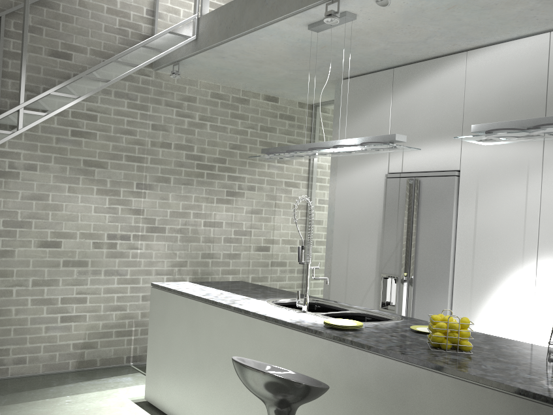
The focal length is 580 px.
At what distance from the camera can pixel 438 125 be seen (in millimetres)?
4862

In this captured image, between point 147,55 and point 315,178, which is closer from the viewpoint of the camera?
point 147,55

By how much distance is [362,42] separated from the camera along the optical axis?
465cm

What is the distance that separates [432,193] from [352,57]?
54.1 inches

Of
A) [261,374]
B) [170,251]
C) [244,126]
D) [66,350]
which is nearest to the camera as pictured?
[261,374]

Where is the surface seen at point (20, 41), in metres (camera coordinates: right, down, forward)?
(-2.27, -1.47, 5.11)

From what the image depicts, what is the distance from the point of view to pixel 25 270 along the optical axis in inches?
203

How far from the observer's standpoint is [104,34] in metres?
5.57

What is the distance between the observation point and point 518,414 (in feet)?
7.09

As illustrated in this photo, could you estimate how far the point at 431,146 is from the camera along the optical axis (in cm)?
490

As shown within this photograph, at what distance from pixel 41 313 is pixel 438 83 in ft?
13.3

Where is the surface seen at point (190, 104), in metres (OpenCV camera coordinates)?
(-0.92, -1.09, 6.15)

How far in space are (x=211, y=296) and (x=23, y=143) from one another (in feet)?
7.86

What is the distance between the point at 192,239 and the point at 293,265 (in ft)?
4.71

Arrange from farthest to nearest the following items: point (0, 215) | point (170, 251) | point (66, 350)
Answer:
point (170, 251) → point (66, 350) → point (0, 215)

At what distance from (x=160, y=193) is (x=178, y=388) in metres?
2.31

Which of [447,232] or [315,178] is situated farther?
[315,178]

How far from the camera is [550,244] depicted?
159 inches

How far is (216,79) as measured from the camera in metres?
6.15

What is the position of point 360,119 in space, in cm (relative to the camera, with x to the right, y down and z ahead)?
(80, -84, 559)

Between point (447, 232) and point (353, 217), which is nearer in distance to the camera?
point (447, 232)

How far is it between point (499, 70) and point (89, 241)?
3.89m

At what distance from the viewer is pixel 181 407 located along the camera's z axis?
4.19 m
